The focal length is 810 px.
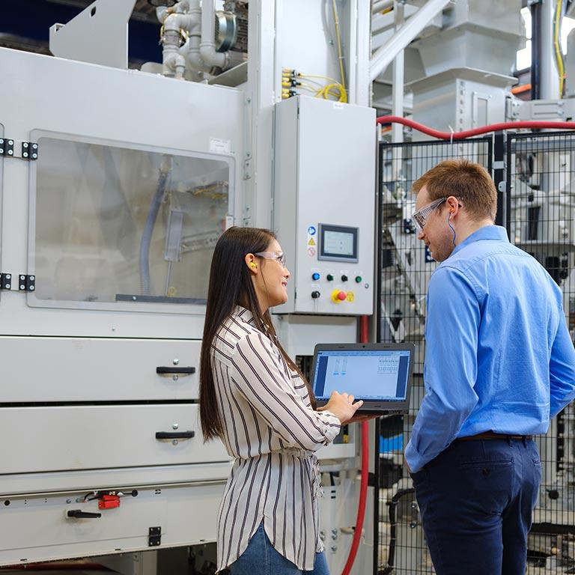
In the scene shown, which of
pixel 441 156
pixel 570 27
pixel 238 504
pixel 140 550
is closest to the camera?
pixel 238 504

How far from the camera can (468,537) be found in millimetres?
1858

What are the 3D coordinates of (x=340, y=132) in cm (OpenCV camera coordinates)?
(22, -63, 332)

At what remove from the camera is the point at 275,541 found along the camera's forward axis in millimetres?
1837

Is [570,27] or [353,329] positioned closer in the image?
[353,329]

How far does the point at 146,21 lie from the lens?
18.8 feet

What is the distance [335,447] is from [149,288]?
1.01 metres

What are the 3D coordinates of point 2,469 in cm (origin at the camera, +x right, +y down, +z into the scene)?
(-96, 61, 275)

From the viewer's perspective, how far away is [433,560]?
1.93 metres

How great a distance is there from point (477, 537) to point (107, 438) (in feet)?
4.99

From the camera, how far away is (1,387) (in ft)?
9.05

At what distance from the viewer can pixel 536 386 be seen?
1911mm

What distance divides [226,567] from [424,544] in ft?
6.19

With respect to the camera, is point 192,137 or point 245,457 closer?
point 245,457

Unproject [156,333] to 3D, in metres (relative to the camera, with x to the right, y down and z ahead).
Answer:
(-0.50, 0.18, 3.10)

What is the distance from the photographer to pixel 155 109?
3.14 metres

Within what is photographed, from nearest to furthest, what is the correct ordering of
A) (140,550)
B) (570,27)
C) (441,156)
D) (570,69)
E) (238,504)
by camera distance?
(238,504)
(140,550)
(441,156)
(570,69)
(570,27)

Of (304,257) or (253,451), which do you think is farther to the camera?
(304,257)

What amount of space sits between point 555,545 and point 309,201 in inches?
74.3

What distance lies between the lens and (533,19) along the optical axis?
4527 mm

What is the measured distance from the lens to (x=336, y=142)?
3305 millimetres

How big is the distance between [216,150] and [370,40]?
91 centimetres

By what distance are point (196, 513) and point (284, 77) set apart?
1813mm
